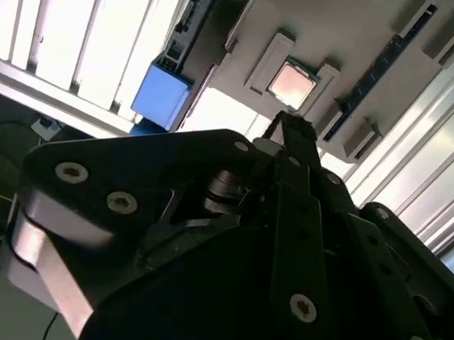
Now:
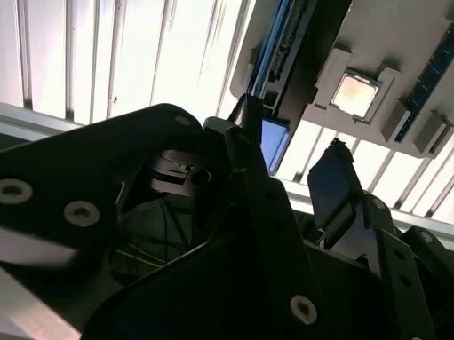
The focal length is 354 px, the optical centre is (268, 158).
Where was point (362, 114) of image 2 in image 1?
[297, 107]
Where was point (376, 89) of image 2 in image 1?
[313, 83]
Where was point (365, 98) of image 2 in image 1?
[302, 90]
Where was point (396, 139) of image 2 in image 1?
[325, 138]
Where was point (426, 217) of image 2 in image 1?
hidden
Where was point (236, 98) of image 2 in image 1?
hidden
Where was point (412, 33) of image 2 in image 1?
[357, 35]
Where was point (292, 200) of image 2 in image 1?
hidden
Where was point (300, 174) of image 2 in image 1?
hidden
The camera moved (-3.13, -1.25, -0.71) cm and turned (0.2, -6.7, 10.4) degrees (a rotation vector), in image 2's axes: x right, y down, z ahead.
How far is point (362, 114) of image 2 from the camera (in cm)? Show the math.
In image 1: (297, 107)
Lens distortion: small
Without the rotation = (297, 107) rotated by (-0.2, 6.7, -10.4) degrees = (329, 99)
Shift in x = 329 − 362 = -33 px
Pixels from centre = 329 − 268 = 61 px
Depth = (focal length × move right − pixels from centre × move ahead) / shift = (354 × (-3.13) − 61 × (-0.71)) / (-33) = (-1108.02 − (-43.31)) / (-33) = -1064.71 / (-33) = 32.3 cm
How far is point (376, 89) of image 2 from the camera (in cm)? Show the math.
In image 1: (313, 83)
Lens distortion: small
Without the rotation = (313, 83) rotated by (-0.2, 6.7, -10.4) degrees = (341, 72)
Shift in x = 341 − 376 = -35 px
Pixels from centre = 341 − 268 = 73 px
Depth = (focal length × move right − pixels from centre × move ahead) / shift = (354 × (-3.13) − 73 × (-0.71)) / (-35) = (-1108.02 − (-51.83)) / (-35) = -1056.19 / (-35) = 30.2 cm
